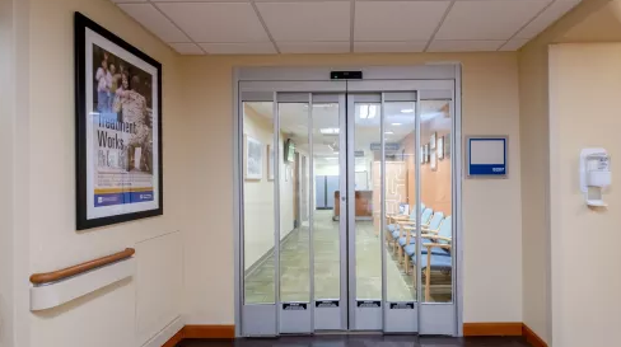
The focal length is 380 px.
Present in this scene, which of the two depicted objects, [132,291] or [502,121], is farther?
[502,121]

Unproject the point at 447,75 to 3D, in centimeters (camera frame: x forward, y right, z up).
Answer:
(404, 149, 106)

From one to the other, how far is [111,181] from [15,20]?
3.79 ft

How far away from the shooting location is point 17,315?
2.19 m

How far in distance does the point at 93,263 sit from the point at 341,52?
2970 mm

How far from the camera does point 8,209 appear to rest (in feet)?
7.17

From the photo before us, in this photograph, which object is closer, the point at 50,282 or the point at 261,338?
the point at 50,282

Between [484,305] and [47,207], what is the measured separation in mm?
3940

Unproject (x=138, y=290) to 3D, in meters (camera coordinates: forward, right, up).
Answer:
(3.36, -1.46, -1.00)

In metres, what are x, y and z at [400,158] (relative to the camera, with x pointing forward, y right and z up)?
(4.19, 1.01, 0.17)

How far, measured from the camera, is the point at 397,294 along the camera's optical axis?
4.12 meters

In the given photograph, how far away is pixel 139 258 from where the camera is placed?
133 inches

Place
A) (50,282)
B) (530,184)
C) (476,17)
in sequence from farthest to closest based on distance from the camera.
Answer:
(530,184), (476,17), (50,282)

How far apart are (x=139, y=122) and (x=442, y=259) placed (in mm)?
3274

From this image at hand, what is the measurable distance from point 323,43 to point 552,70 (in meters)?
2.14

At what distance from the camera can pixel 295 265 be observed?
14.2 feet

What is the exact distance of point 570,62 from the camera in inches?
129

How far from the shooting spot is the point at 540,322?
3.47 metres

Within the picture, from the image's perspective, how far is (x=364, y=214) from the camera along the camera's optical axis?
4221mm

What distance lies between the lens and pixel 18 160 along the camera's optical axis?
222 centimetres

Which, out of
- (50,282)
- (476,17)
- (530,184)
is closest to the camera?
(50,282)

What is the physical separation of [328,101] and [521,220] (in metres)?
2.46

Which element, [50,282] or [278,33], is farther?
[278,33]
